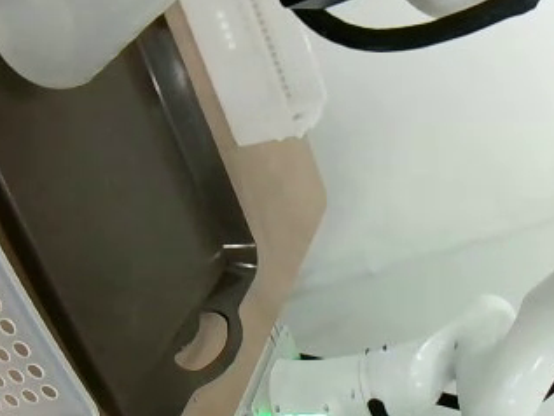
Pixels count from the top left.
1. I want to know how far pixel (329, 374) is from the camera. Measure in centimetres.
97.3 centimetres
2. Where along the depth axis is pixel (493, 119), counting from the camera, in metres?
1.433 metres
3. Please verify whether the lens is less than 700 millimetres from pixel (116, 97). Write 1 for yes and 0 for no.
1
